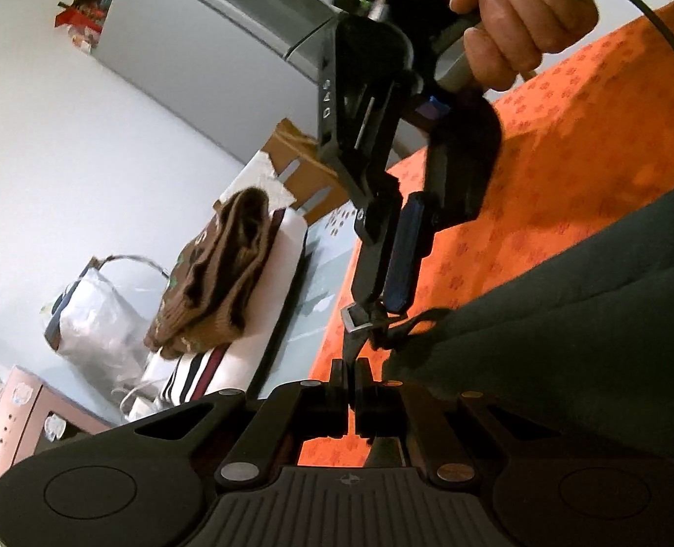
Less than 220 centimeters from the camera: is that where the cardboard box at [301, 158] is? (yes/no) Yes.
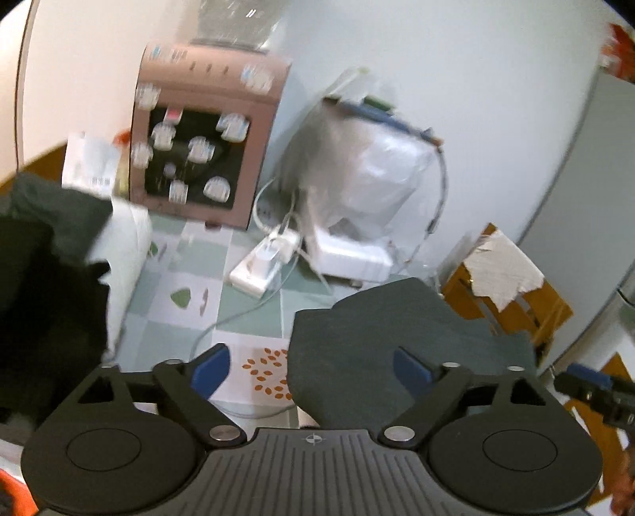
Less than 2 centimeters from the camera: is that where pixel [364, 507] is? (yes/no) No.
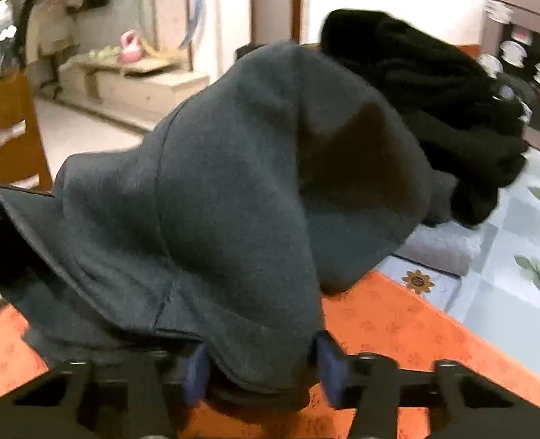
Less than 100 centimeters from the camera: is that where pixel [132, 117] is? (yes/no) No.
